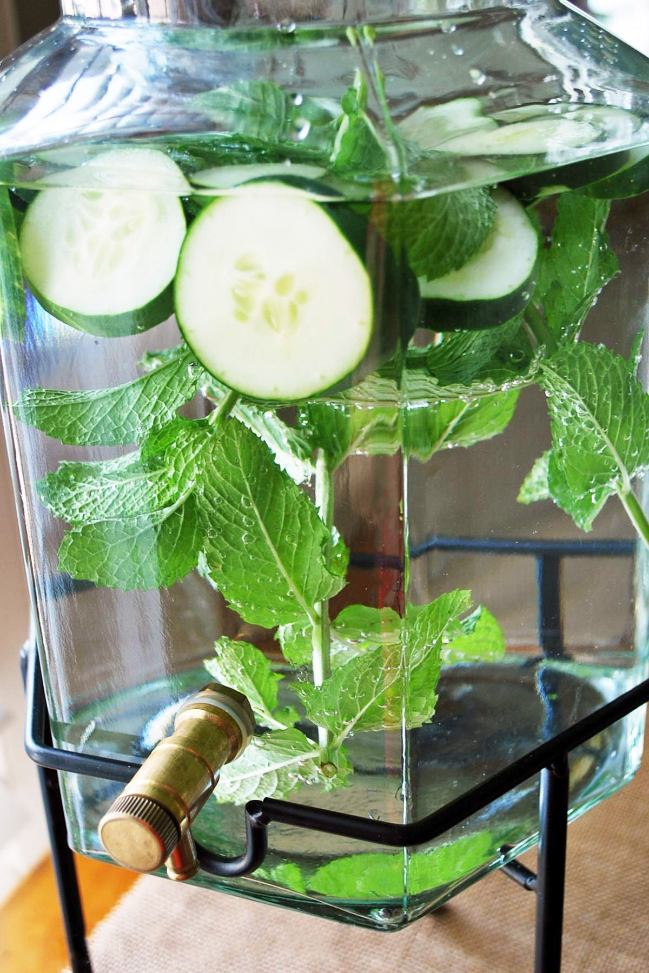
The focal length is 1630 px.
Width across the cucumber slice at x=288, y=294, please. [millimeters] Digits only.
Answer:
51
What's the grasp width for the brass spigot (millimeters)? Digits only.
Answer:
17
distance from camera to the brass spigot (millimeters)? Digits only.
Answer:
377
